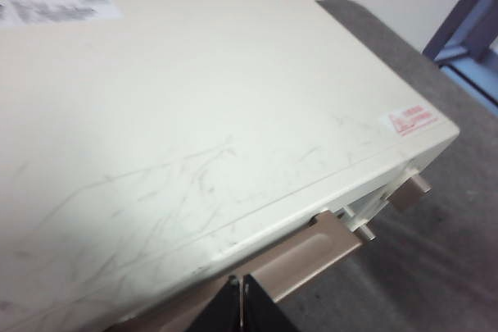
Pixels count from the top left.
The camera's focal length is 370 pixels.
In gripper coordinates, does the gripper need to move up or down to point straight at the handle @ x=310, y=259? You'd move down.
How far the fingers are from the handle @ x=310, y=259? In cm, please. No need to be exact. Around 7 cm, I'd say.
